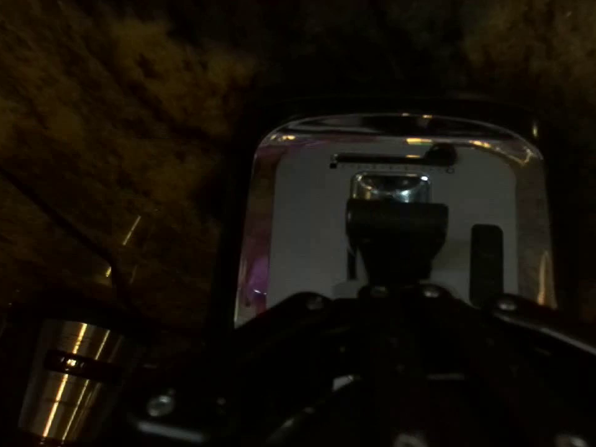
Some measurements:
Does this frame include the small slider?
yes
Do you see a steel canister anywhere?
yes
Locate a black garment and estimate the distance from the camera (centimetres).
There isn't a black garment in this view.
